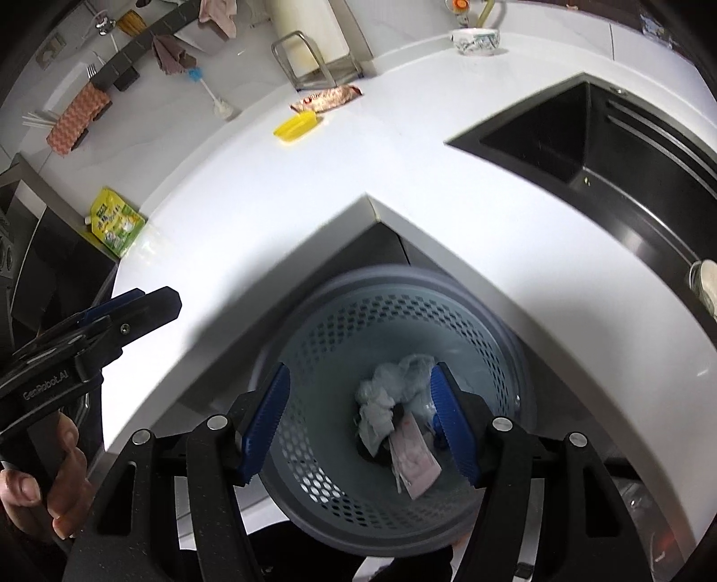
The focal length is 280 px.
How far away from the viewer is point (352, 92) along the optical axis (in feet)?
1.217

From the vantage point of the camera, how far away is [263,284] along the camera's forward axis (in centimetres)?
25.4

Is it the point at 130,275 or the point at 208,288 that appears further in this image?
the point at 130,275

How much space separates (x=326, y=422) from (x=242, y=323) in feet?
0.516

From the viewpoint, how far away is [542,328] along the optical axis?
0.138 metres

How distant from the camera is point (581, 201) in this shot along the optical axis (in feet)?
0.564

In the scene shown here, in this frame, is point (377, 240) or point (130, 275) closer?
point (377, 240)

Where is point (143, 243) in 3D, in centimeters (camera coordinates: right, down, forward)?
(-49.6, -14.0, 47.5)

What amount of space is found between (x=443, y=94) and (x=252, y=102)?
0.504m

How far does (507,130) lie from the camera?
0.799 ft

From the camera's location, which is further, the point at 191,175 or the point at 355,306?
the point at 191,175

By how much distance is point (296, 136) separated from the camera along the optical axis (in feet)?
1.219

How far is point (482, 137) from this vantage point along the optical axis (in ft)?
0.799

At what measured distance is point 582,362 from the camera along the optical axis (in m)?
0.125

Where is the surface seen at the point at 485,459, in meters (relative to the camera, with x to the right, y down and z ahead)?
(0.035, 0.044, 0.063)

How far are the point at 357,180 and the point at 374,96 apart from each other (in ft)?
0.823

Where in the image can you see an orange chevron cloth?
(76, 117)

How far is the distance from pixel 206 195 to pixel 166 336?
286 millimetres

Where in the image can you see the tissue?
(374, 404)
